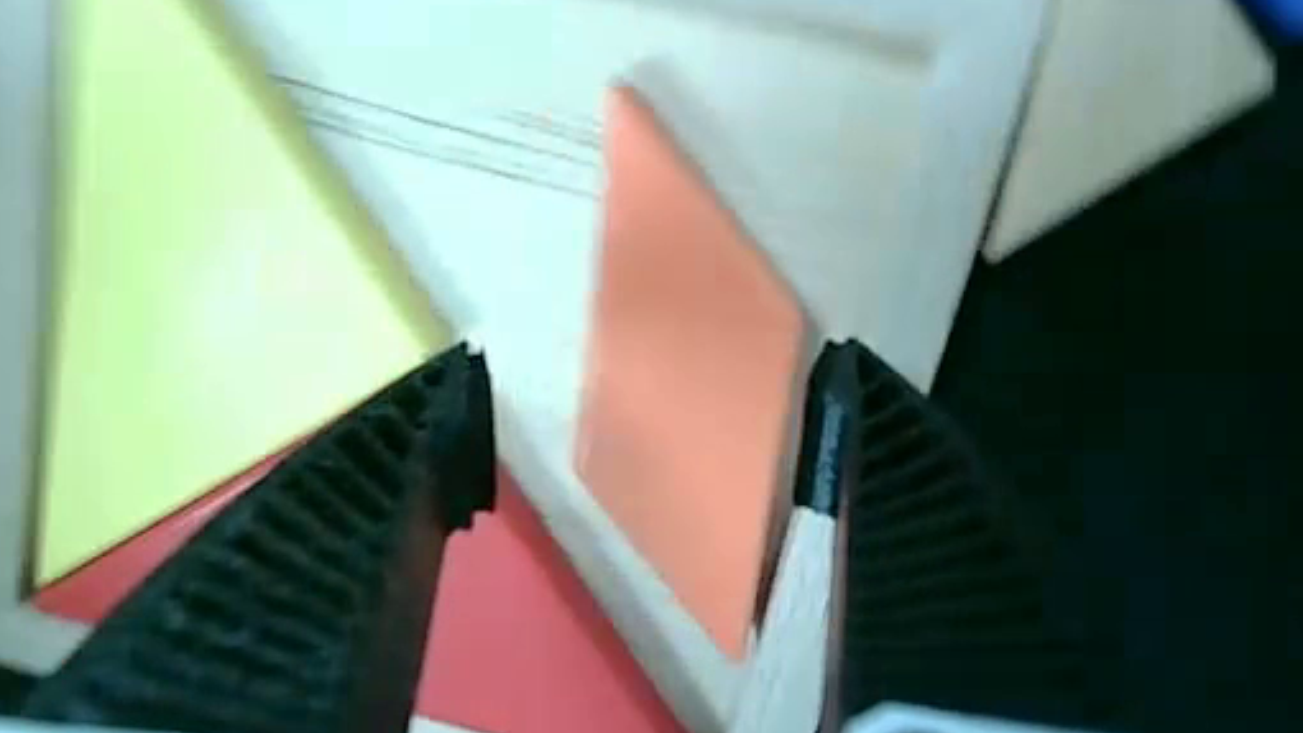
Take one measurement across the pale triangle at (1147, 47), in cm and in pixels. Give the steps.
Real span ≈ 2.4 cm
Edges: (1049, 27), (1272, 74)
Apparent span = √((1272 − 1049)² + (74 − 27)²) = 228 px
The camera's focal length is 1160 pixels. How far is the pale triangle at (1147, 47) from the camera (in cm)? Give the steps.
Depth = focal length × real span / apparent span = 1160 × 2.4 / 228 = 12.2 cm
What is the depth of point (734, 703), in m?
0.160
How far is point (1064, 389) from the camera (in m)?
0.144
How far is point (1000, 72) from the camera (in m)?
0.130
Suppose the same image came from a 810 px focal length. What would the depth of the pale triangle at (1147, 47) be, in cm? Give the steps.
Depth = focal length × real span / apparent span = 810 × 2.4 / 228 = 8.5 cm
